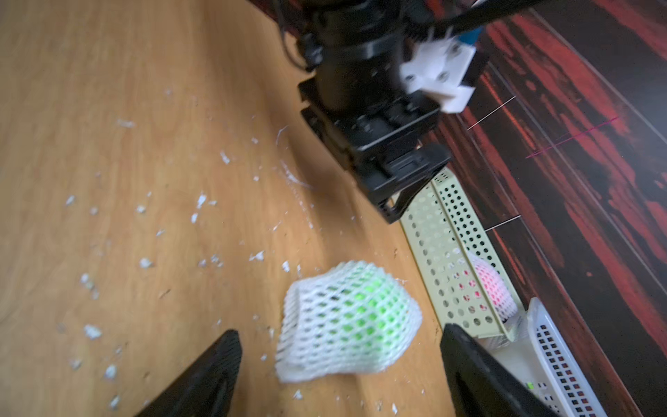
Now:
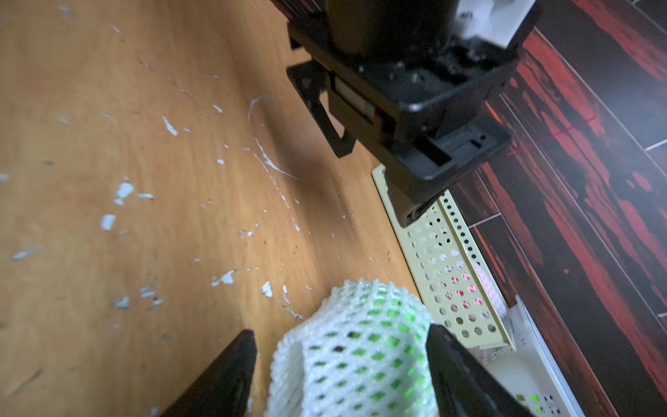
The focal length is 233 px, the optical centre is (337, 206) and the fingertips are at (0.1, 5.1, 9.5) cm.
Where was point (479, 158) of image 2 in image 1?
[418, 174]
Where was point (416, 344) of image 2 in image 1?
[379, 300]
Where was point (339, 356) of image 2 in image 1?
[321, 299]
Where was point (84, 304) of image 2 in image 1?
[185, 261]
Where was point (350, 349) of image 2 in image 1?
[327, 296]
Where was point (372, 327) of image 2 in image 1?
[346, 285]
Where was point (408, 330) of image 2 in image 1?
[373, 290]
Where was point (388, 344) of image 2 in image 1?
[355, 297]
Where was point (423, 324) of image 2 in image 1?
[387, 288]
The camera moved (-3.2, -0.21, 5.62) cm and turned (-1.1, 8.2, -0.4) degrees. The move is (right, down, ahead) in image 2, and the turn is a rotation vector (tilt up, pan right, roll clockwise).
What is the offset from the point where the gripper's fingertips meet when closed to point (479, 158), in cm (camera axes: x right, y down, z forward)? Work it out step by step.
Same point in image 1: (418, 174)
Lens distortion: small
Corrected for the turn = (418, 174) rotated by (1.1, -8.2, 0.4) degrees = (383, 171)
Disparity in x = 383 - 479 = -96 px
Pixels from centre = 383 - 337 = 46 px
Depth = (focal length * move right - pixels from centre * move ahead) / disparity = (233 * (-3.2) - 46 * 5.62) / (-96) = (-745.6 - 258.52) / (-96) = -1004.12 / (-96) = 10.5 cm
Right of the camera = (x - centre x) * depth / focal length = (479 - 337) * 10.5 / 233 = 6.4 cm
Down from the camera = (y - centre y) * depth / focal length = (158 - 206) * 10.5 / 233 = -2.2 cm
From the fingertips = (right, down, depth) - fingertips = (6.4, -2.2, 10.5) - (0.1, 5.1, 9.5) = (6.3, -7.3, 1.0) cm
Is that point where the fingertips would close? no
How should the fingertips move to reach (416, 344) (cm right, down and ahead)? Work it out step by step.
Same point in image 1: (379, 300)
Lens distortion: small
Corrected for the turn = (379, 300) rotated by (1.1, -8.2, 0.4) degrees = (344, 294)
Disparity in x = 344 - 416 = -72 px
Pixels from centre = 344 - 337 = 7 px
Depth = (focal length * move right - pixels from centre * move ahead) / disparity = (233 * (-3.2) - 7 * 5.62) / (-72) = (-745.6 - 39.34) / (-72) = -784.94 / (-72) = 10.9 cm
Right of the camera ~ 3.7 cm
Down from the camera ~ 6.0 cm
From the fingertips = (right, down, depth) - fingertips = (3.7, 6.0, 10.9) - (0.1, 5.1, 9.5) = (3.6, 0.9, 1.4) cm
Is that point where the fingertips would close? maybe
